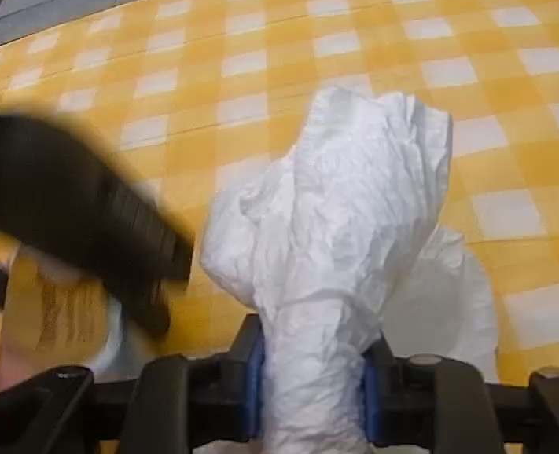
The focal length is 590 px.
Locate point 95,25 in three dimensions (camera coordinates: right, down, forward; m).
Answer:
(-0.153, -0.163, 0.448)

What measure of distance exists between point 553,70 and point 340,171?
22.2 cm

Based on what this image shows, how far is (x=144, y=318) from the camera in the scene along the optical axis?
0.22 m

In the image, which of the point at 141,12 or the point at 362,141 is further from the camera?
the point at 141,12

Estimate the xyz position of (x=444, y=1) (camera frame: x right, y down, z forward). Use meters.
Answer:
(0.109, -0.149, 0.359)

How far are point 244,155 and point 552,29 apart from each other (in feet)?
0.67

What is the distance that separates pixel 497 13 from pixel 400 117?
9.85 inches

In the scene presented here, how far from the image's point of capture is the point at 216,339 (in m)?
0.24

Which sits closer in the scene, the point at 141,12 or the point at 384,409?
the point at 384,409

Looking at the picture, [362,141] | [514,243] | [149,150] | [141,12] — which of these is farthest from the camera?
[141,12]

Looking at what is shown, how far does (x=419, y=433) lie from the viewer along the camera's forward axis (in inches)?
3.53

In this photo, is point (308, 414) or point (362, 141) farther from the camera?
point (362, 141)

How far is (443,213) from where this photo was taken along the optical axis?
24.6 cm

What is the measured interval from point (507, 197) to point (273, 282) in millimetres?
156

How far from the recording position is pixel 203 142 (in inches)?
12.51

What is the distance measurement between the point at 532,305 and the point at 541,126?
10.4cm

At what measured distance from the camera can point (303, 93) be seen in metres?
0.33

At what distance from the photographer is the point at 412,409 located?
0.09 meters

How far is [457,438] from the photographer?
6.9cm

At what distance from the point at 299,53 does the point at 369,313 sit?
0.27 metres

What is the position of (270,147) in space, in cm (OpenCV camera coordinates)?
(-0.5, -4.1, 30.2)

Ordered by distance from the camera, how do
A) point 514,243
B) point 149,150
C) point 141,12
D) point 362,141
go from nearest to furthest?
point 362,141, point 514,243, point 149,150, point 141,12

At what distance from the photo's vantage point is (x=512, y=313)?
208 millimetres
